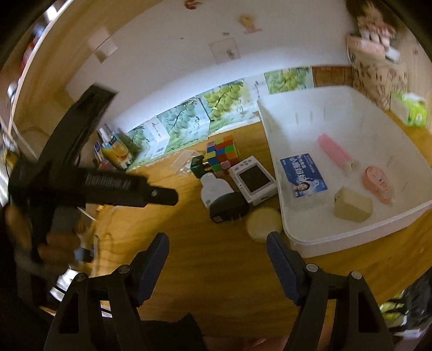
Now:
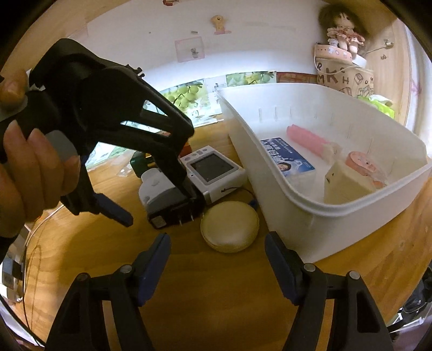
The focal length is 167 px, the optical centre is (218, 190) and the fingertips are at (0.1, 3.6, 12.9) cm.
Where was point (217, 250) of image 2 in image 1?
[255, 241]
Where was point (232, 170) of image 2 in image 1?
[269, 183]
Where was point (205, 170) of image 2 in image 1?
[250, 180]
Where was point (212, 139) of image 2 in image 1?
[256, 144]
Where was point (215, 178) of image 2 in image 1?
[256, 189]
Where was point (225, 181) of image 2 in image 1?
[263, 193]
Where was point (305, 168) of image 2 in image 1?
[320, 188]
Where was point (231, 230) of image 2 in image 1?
[264, 229]
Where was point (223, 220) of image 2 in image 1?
[260, 221]
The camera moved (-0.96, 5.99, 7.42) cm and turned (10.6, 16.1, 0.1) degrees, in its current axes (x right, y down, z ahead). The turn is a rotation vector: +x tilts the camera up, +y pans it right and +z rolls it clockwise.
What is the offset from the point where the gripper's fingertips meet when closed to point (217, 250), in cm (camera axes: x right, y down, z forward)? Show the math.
Same point in image 1: (255, 241)
Lens distortion: small
Without the rotation = (255, 241) rotated by (-10.6, -16.1, -0.1) degrees = (208, 276)
Shift in y = 276 - 250 = 26 px
Pixels from centre = 276 - 190 = 86 px
Depth = (focal length × move down - pixels from centre × move ahead) / shift = (167 × 5.99 - 86 × 7.42) / 26 = (1000.33 - 638.12) / 26 = 362.21 / 26 = 13.9 cm
Right of the camera ≈ -0.1 cm
Down from the camera ≈ 5.2 cm
From the fingertips = (right, down, depth) - fingertips = (-0.1, 5.2, 13.9) - (0.1, 3.6, 12.9) = (-0.2, 1.6, 1.0) cm
Between the fingers? maybe
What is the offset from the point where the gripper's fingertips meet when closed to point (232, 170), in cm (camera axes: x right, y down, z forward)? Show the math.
Same point in image 1: (269, 183)
Lens distortion: small
Without the rotation = (269, 183) rotated by (-10.6, -16.1, -0.1) degrees = (221, 214)
Shift in y = 214 - 170 = 44 px
Pixels from centre = 214 - 190 = 24 px
Depth = (focal length × move down - pixels from centre × move ahead) / shift = (167 × 5.99 - 24 × 7.42) / 44 = (1000.33 - 178.08) / 44 = 822.25 / 44 = 18.7 cm
Right of the camera = (x - centre x) × depth / focal length = (232 - 218) × 18.7 / 167 = 1.6 cm
Down from the camera = (y - centre y) × depth / focal length = (170 - 190) × 18.7 / 167 = -2.2 cm
From the fingertips = (right, down, depth) - fingertips = (1.6, -2.2, 18.7) - (0.1, 3.6, 12.9) = (1.5, -5.8, 5.8) cm
Between the fingers? no
